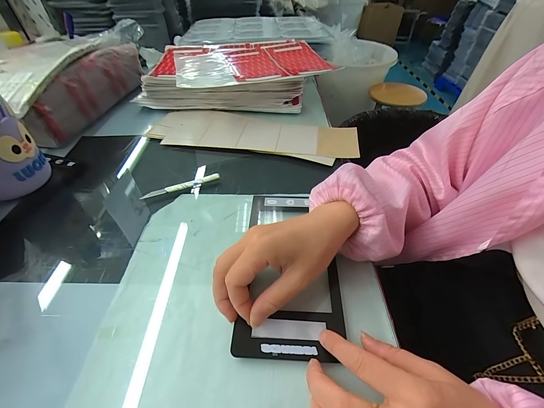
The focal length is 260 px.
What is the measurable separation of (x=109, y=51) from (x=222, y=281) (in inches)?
22.80

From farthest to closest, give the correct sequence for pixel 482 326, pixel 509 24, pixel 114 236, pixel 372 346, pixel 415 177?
pixel 509 24, pixel 114 236, pixel 482 326, pixel 415 177, pixel 372 346

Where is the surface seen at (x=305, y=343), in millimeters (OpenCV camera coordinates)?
(30, 121, 228)

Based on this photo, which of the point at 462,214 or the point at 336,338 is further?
the point at 462,214

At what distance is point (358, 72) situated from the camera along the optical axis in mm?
1458

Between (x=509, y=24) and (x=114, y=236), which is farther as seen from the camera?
(x=509, y=24)

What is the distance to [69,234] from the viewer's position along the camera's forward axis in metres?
0.438

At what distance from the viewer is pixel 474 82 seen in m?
1.676

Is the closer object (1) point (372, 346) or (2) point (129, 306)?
(1) point (372, 346)

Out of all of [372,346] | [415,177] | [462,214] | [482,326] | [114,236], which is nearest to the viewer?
[372,346]

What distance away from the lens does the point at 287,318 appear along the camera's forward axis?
0.785ft

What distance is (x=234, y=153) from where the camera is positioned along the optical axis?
0.441 m

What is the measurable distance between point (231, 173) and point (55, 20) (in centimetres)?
81.6

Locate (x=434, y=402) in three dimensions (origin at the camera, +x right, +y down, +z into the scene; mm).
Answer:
(100, 121, 161)

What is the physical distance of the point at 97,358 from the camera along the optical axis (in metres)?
0.229

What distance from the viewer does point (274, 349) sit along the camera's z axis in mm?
226

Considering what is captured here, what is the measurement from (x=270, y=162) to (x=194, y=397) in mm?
313

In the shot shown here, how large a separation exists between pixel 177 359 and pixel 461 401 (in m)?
0.209

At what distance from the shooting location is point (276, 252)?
0.215 m

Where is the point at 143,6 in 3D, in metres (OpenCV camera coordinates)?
(-0.357, -0.549, 0.730)

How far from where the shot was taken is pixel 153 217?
34.2 centimetres

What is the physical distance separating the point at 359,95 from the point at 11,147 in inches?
63.38

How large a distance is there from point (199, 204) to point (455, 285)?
15.50 inches
